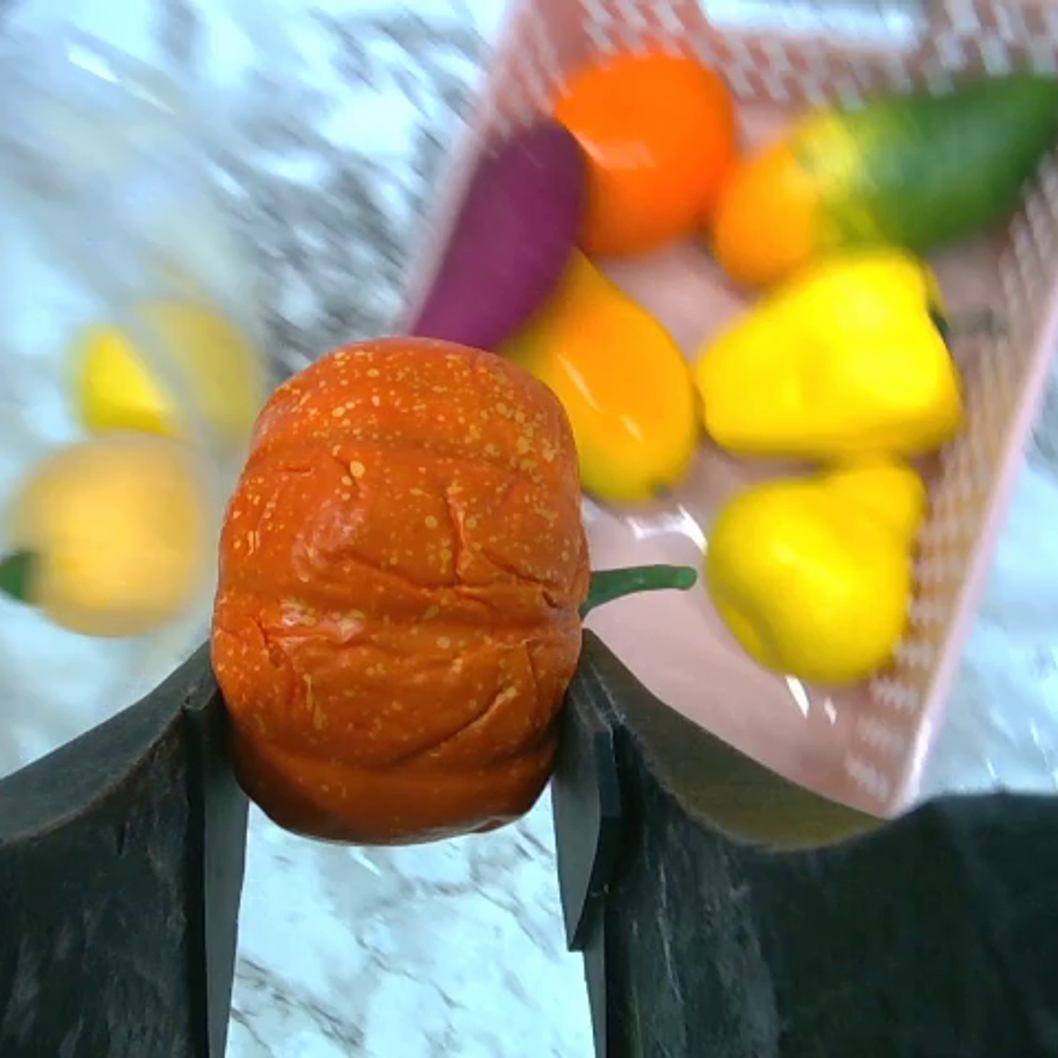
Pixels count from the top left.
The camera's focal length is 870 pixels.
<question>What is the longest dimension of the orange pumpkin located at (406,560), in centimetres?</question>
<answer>6.9 cm, roughly.</answer>
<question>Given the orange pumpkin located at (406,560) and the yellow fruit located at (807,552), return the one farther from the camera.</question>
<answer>The farther one is the yellow fruit.</answer>
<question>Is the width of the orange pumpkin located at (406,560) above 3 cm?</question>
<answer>Yes.</answer>
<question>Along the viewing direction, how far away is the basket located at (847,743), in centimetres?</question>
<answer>About 32.4 cm.</answer>
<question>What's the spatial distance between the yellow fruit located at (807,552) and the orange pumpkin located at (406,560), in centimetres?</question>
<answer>About 21.9 cm.</answer>
